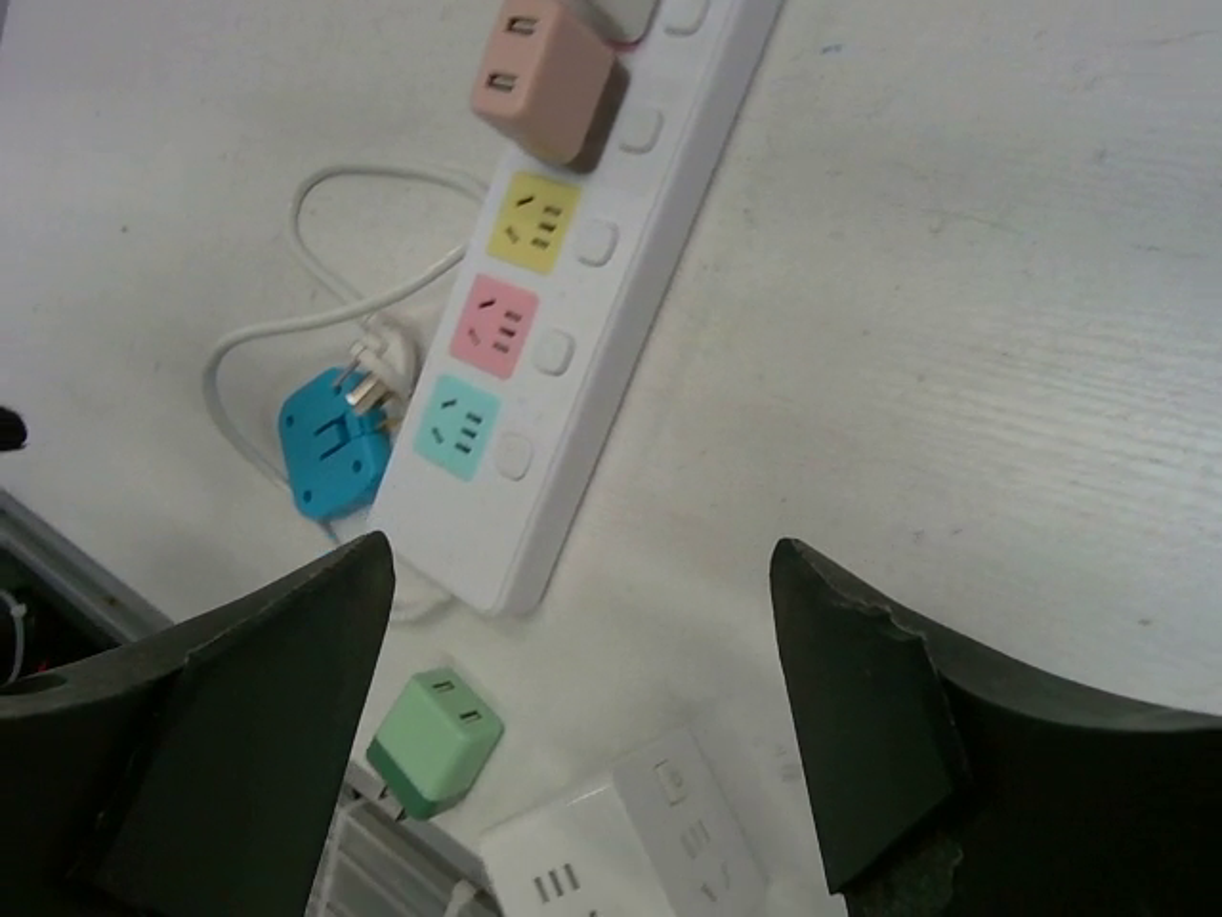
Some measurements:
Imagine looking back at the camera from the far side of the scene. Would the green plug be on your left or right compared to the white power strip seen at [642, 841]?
right
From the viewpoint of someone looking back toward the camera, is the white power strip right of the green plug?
no
